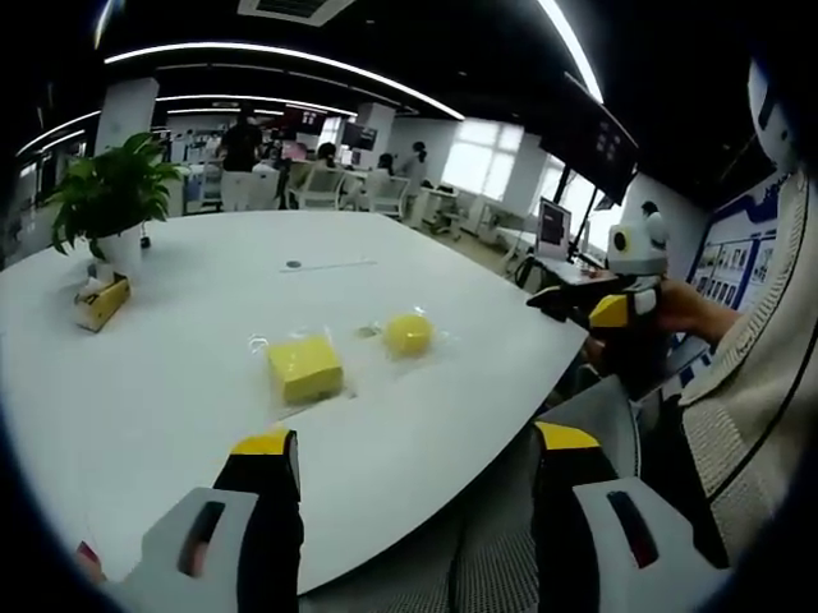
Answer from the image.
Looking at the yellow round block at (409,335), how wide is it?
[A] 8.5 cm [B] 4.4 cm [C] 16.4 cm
A
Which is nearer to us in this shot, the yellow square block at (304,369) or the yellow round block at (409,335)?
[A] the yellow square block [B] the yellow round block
A
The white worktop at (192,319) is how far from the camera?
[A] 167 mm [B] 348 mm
B
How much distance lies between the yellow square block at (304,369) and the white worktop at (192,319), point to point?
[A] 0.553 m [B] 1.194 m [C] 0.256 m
C
